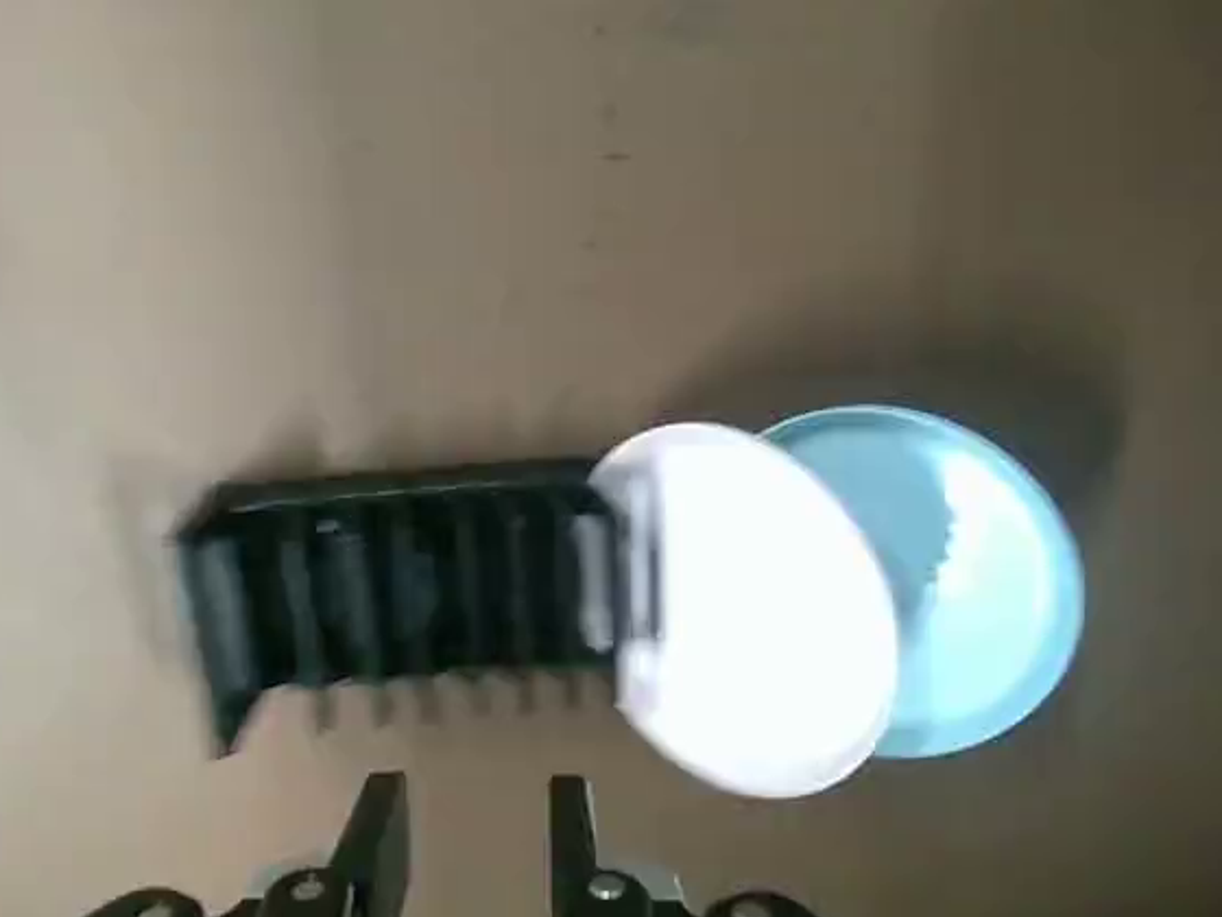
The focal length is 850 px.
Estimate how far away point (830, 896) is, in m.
0.585
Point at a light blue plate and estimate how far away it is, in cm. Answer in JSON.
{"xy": [974, 546], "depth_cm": 44.6}
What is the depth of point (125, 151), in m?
0.414
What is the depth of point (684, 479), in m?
0.420
